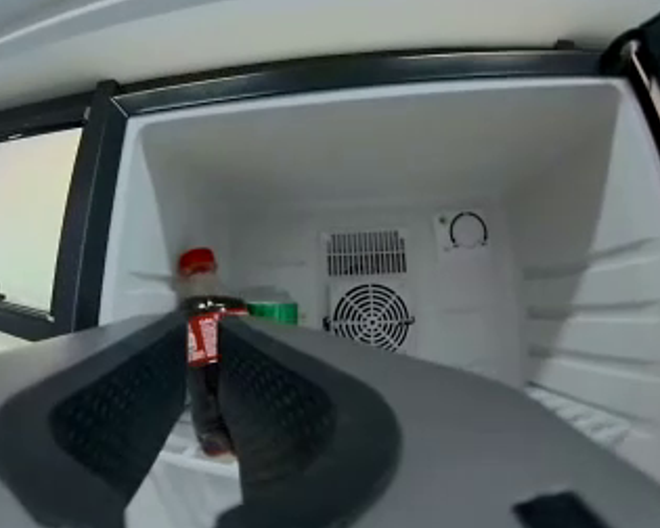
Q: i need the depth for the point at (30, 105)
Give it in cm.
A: 78.8
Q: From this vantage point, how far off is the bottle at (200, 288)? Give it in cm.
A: 25.6
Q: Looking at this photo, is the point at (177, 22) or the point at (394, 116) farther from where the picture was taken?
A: point at (177, 22)
